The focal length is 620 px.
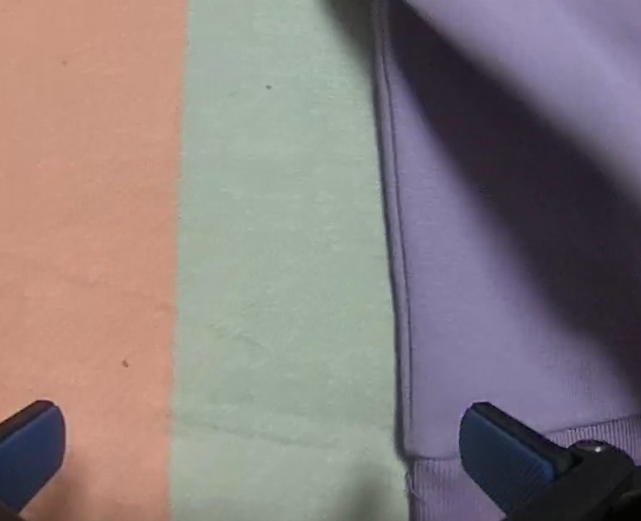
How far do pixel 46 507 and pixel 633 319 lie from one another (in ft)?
0.850

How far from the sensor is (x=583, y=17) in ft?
0.818

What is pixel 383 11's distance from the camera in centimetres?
24.8

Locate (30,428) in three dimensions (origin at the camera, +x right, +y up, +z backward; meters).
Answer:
(-0.060, -0.036, -0.113)

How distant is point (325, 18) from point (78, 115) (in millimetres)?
119

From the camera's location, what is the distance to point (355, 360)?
0.769ft

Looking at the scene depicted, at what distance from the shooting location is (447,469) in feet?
0.737

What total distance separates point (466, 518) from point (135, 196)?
19.0 cm

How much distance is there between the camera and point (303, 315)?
236 mm

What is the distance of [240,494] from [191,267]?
0.093 meters

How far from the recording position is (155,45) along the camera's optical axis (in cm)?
25.5

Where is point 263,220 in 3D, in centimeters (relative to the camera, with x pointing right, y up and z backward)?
(-2.3, 1.6, -24.3)

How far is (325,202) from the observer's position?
0.245m

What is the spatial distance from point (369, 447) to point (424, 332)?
0.050 metres

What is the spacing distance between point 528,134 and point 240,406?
16.1cm

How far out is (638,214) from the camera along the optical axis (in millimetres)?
239

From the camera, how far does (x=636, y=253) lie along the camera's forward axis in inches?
9.40

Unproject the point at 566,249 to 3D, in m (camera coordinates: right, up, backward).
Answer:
(0.102, 0.005, -0.235)
